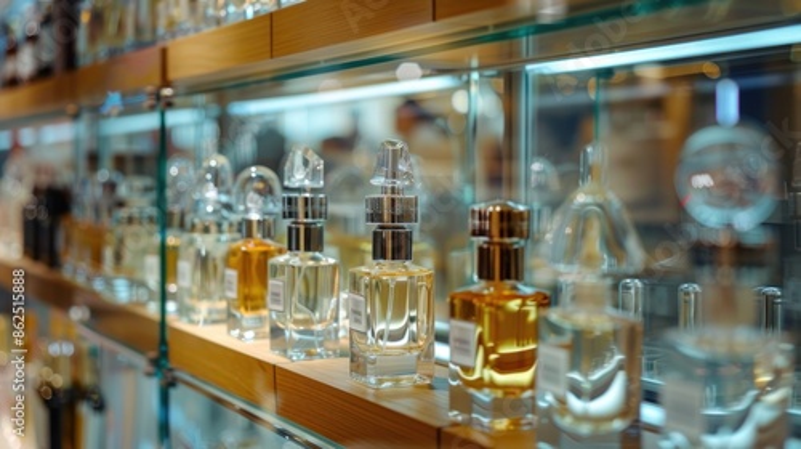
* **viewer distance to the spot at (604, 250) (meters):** 0.637
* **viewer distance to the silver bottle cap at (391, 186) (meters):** 0.736
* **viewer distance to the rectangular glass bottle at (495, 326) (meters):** 0.645
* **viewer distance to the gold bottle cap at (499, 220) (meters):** 0.645
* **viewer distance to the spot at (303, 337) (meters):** 0.819
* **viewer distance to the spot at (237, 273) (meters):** 0.892
